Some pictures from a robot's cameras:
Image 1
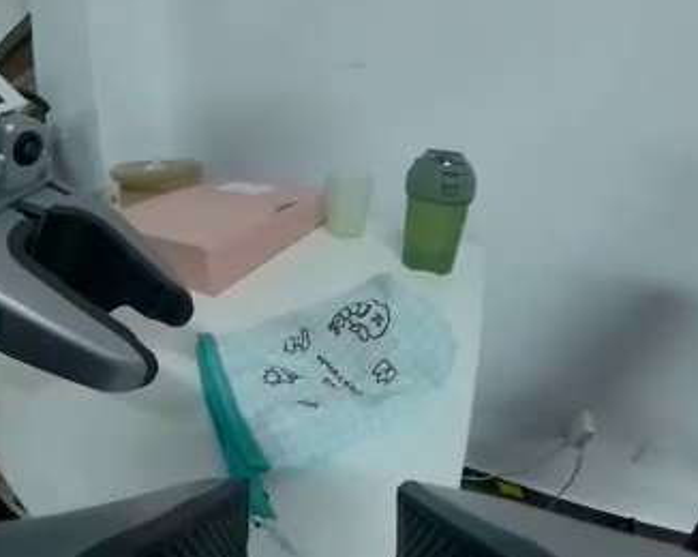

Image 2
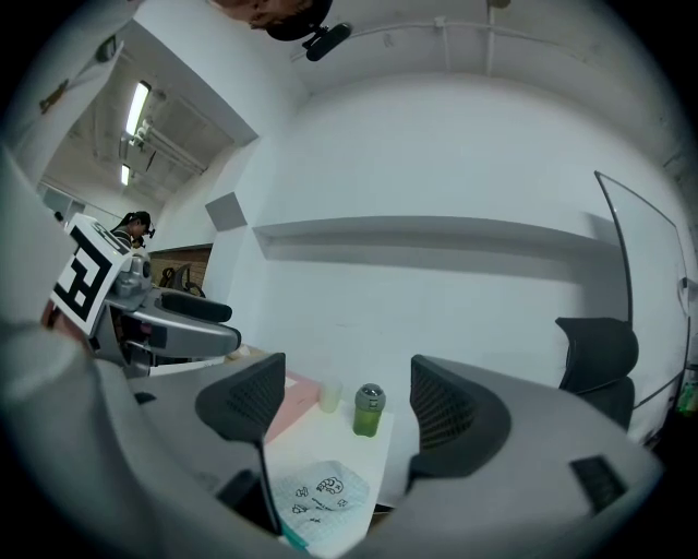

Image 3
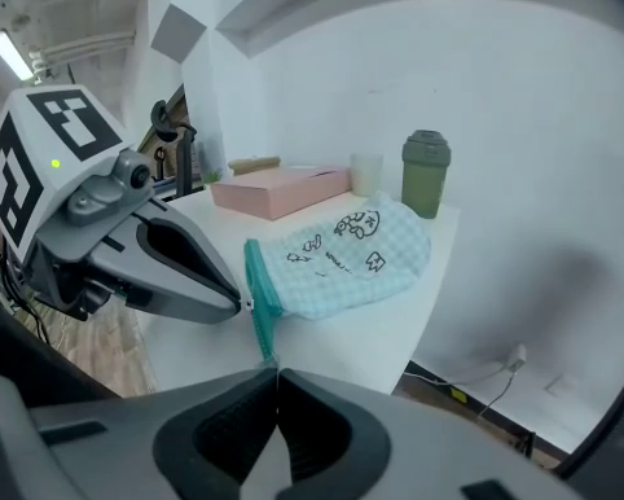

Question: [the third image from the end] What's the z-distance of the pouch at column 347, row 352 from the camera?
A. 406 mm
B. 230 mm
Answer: B

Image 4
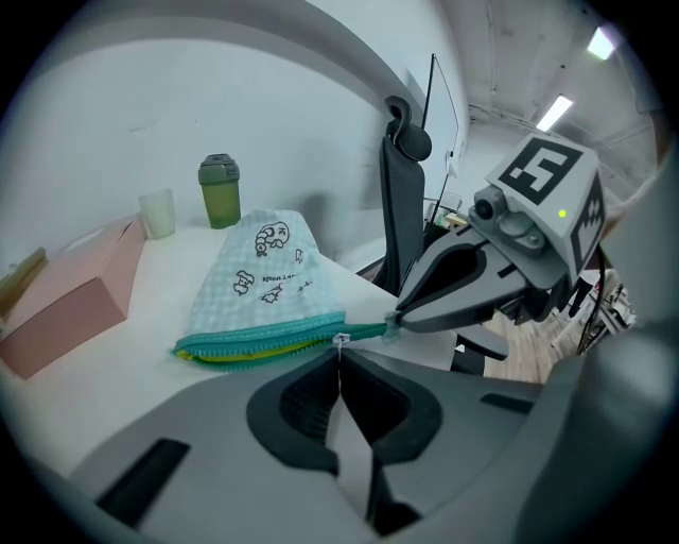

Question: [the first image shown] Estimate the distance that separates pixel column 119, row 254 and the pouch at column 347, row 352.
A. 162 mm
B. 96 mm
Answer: A

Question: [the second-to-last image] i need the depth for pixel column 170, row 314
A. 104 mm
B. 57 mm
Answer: A

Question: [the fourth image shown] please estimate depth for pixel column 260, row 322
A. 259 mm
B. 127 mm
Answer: B

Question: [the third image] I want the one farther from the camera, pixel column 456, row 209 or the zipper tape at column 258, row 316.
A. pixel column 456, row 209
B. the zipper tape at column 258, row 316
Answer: A

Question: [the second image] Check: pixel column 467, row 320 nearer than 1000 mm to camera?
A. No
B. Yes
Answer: B

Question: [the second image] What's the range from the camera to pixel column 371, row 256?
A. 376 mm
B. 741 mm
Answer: B

